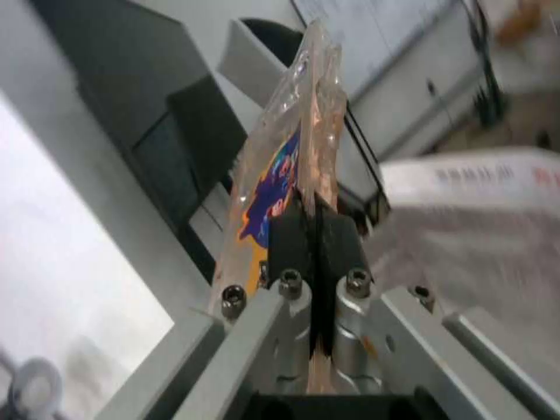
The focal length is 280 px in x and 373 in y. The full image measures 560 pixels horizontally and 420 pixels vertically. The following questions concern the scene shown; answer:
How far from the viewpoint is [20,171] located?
748 millimetres

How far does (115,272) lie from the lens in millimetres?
815

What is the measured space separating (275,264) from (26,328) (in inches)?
45.60

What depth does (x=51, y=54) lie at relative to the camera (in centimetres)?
88.0

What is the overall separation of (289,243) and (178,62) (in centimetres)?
123.9

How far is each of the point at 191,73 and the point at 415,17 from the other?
2.146 metres

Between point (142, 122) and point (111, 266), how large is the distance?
32.3 cm

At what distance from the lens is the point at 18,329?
897mm

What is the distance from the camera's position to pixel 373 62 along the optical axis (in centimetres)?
256.5

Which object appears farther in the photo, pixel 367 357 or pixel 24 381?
pixel 24 381

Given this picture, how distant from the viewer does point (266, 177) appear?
0.563 feet

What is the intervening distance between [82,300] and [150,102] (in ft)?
1.628

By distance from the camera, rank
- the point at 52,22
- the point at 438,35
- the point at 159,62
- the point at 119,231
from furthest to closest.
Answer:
the point at 438,35 → the point at 159,62 → the point at 119,231 → the point at 52,22

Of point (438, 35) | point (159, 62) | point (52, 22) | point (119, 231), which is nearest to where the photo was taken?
point (52, 22)

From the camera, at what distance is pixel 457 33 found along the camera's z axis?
2669 millimetres

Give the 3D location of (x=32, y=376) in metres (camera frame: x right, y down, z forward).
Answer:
(-0.658, 0.328, 0.748)

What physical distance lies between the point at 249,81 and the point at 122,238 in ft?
3.570

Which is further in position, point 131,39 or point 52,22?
point 131,39

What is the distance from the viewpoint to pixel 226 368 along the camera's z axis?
0.211ft

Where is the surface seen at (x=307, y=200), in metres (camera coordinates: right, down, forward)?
(0.012, -0.004, 0.135)

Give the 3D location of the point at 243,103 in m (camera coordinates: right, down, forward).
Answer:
(-0.343, -0.739, 2.601)

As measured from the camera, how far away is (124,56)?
86.7 centimetres
